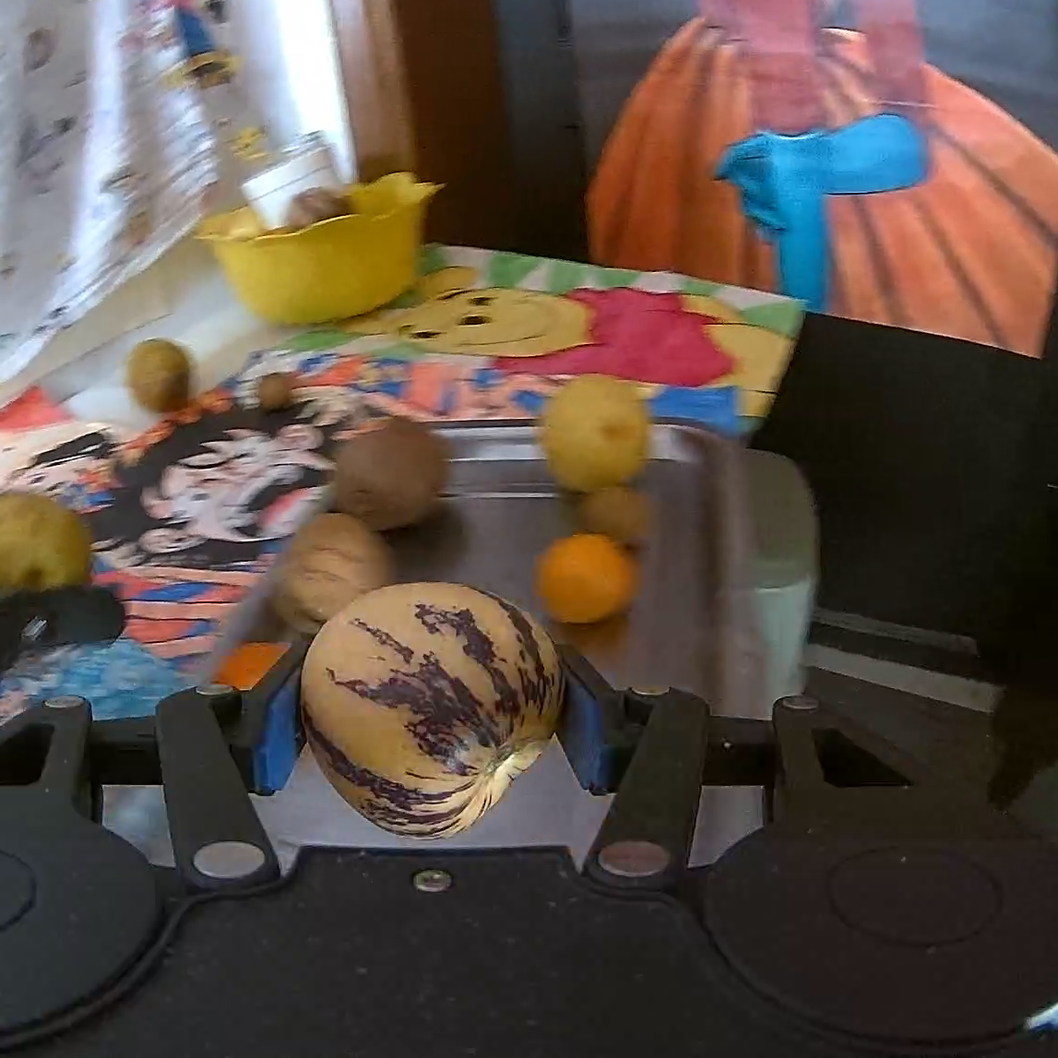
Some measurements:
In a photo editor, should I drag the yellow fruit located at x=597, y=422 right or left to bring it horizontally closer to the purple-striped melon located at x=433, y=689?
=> Left.
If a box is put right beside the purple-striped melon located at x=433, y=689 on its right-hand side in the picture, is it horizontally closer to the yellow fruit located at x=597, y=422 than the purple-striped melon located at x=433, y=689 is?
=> Yes.
